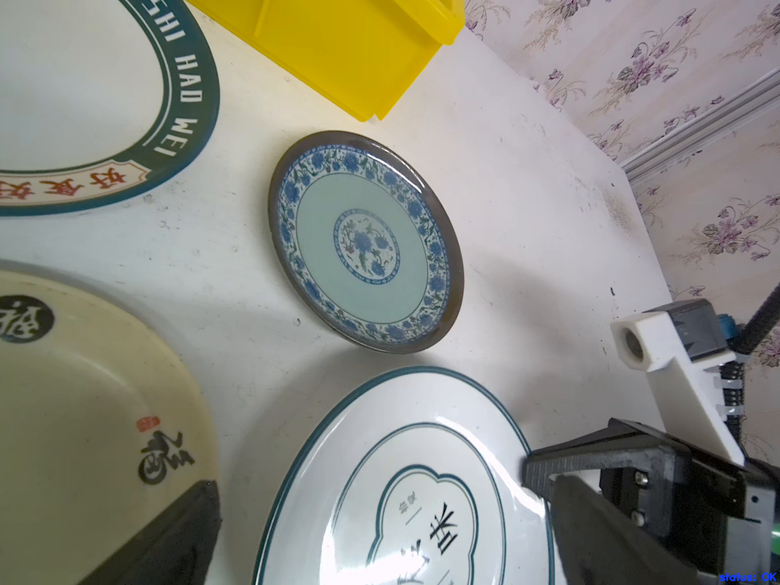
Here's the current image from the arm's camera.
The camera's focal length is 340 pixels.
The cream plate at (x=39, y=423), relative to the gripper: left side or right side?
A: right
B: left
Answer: B
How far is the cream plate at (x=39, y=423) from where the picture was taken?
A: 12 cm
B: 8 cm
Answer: A
